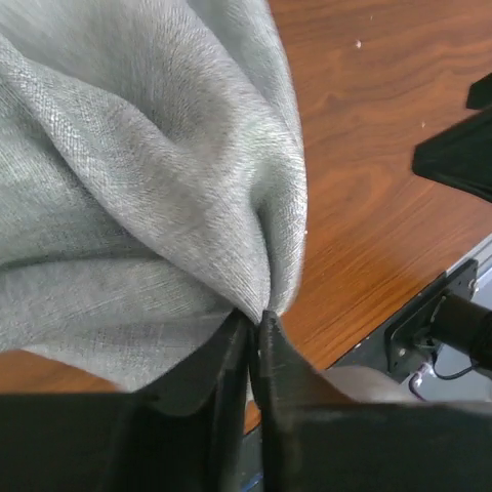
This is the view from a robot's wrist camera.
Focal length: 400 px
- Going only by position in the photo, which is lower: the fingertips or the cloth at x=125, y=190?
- The fingertips.
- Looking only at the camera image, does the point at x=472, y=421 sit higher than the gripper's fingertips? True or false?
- False.
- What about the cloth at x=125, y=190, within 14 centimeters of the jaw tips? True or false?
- True.
